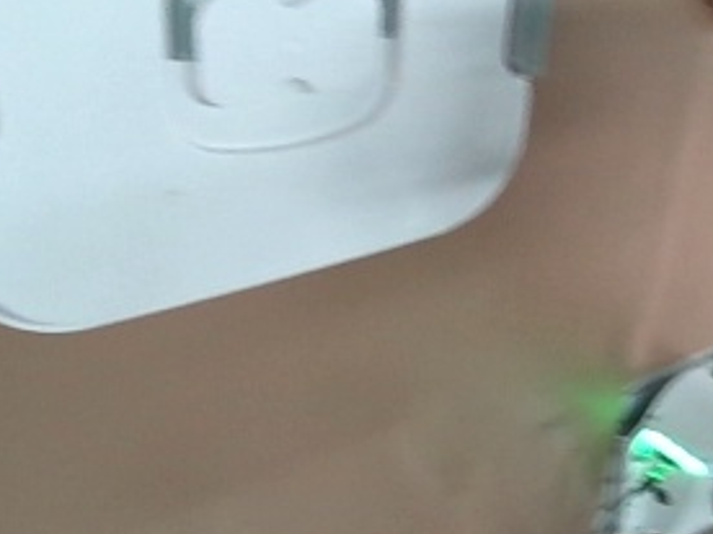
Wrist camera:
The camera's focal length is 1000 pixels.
what depth is the spot at pixel (x=386, y=295) at
A) 1.547 m
B) 0.773 m
B
How far is the spot at pixel (x=94, y=212) from where the picture was taken?
A) 0.431 m
B) 0.166 m
C) 0.267 m
A
Estimate how far from the lens the spot at pixel (x=494, y=107) is.
A) 0.552 m
B) 1.028 m
A
At what distance from the camera does the spot at pixel (x=288, y=272) appear?
A) 0.306 m
B) 0.846 m
C) 0.509 m
C
Could you tell me how far apart the spot at pixel (x=264, y=305) and the spot at pixel (x=494, y=107) really are?
A) 0.235 m
B) 0.401 m
A
Tell me the distance from the viewpoint to the spot at pixel (x=156, y=486).
A) 0.986 m
B) 0.702 m
B
The spot at pixel (x=264, y=305) nearer to the lens than the spot at pixel (x=683, y=362)?
A) Yes
B) No
A
How far from the spot at pixel (x=288, y=272) is the spot at pixel (x=683, y=362)?
A) 1.175 m
B) 0.718 m
C) 1.922 m
D) 3.143 m
B
